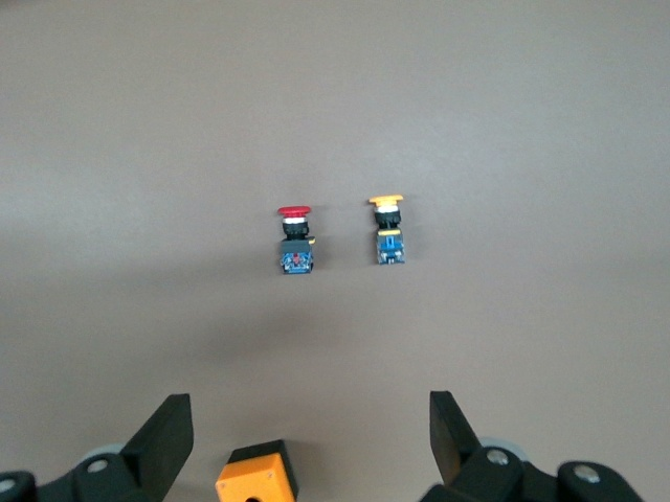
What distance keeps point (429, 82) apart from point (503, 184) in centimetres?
14.7

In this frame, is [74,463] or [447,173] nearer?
[447,173]

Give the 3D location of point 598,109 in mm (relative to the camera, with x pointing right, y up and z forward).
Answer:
(298, 164, 459)

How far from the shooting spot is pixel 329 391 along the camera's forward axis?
51.5 cm

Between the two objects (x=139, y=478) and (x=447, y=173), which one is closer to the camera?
(x=139, y=478)

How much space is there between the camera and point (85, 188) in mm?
501

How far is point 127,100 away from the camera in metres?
0.486

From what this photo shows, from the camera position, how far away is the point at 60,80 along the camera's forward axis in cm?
48.7

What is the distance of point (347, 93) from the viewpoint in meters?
0.472

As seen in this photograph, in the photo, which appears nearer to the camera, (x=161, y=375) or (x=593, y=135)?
(x=593, y=135)

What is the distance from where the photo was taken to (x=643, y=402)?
495 mm

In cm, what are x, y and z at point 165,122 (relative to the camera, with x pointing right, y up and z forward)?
(-20.7, 15.7, 48.7)

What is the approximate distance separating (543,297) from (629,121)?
0.731ft

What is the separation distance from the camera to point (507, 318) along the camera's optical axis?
0.492 m

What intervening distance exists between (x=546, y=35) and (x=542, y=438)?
485mm

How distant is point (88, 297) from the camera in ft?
1.695

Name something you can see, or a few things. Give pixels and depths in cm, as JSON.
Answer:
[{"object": "orange cube", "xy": [258, 479], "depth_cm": 46.6}, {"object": "red-capped button", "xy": [296, 237], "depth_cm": 47.3}]

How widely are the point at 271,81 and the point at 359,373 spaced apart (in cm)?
37.2
